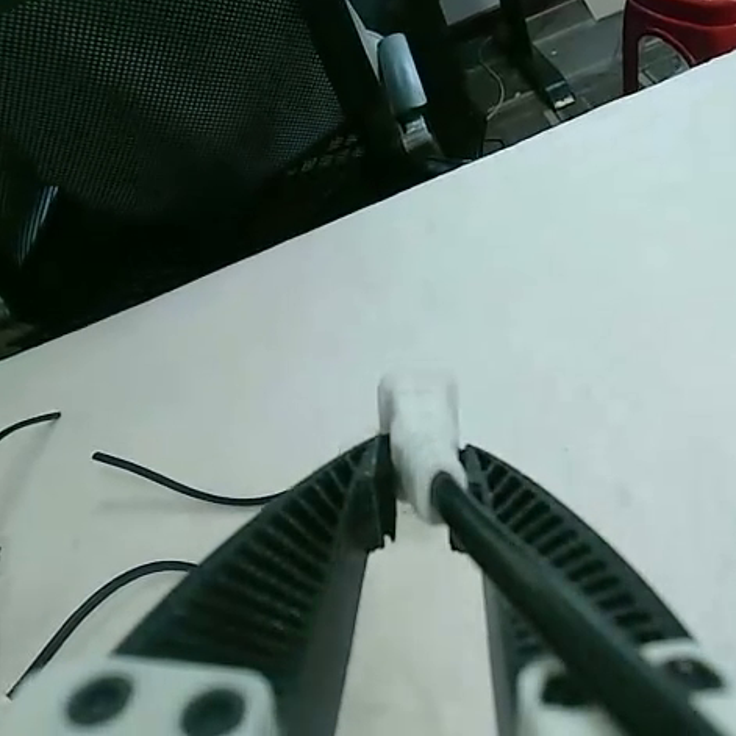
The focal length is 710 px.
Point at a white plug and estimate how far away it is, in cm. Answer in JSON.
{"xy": [418, 403], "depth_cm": 13.4}
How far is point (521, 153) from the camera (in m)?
0.400
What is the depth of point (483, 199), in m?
0.388
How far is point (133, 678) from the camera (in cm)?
7.4
